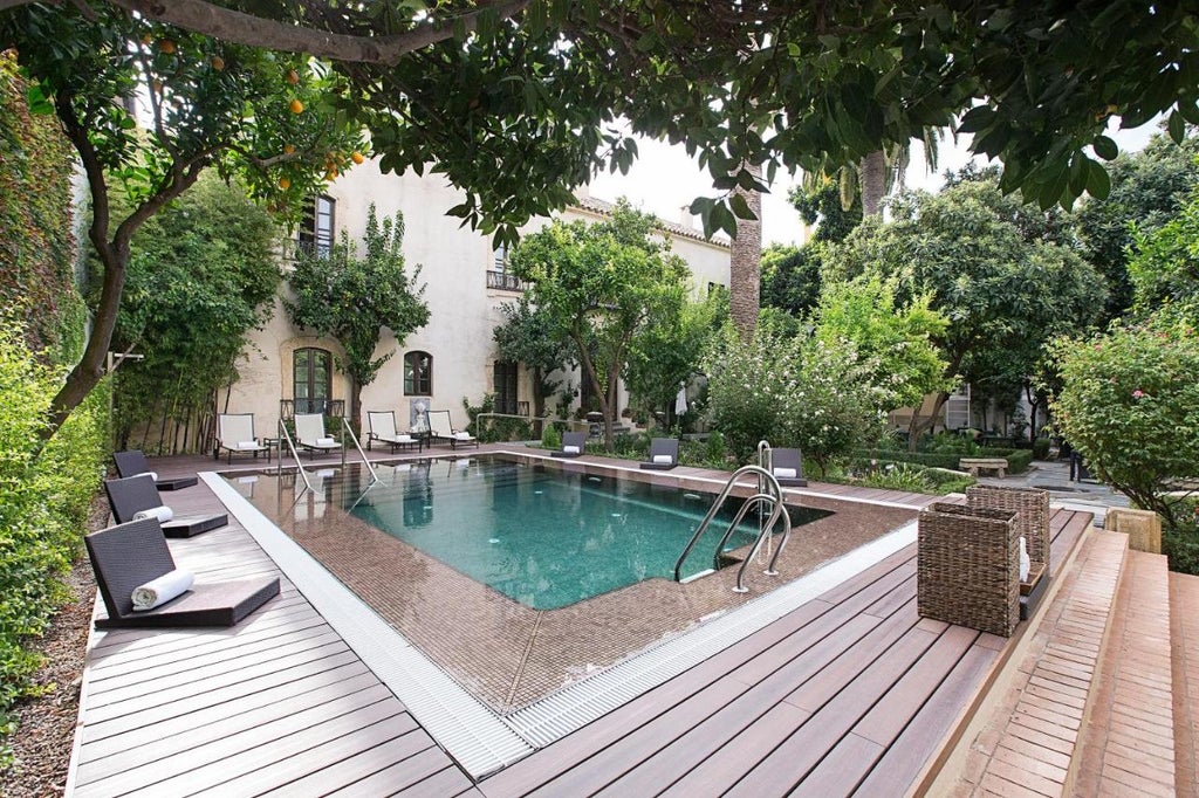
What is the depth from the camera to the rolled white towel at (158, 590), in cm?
343.4
